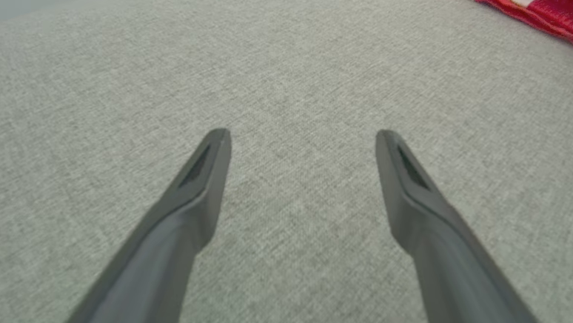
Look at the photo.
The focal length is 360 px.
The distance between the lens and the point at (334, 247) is 118 millimeters.
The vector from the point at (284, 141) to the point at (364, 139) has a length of 34 millimeters.
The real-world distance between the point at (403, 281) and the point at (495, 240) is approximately 39 millimeters.
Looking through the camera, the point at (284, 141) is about 147 millimeters away.
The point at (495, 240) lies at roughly 125 millimeters from the camera.
